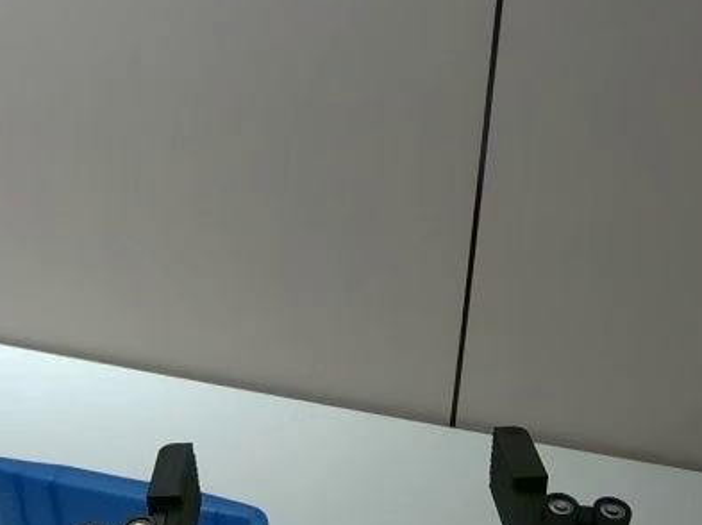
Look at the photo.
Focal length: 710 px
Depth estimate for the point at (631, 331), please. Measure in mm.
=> Maybe 509 mm.
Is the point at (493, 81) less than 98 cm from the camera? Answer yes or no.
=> Yes
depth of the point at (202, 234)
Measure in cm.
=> It's about 56.1 cm away.
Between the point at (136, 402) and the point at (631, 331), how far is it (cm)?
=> roughly 38.6 cm
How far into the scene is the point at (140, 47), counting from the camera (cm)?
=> About 51.8 cm.
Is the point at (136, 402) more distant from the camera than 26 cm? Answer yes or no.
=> Yes
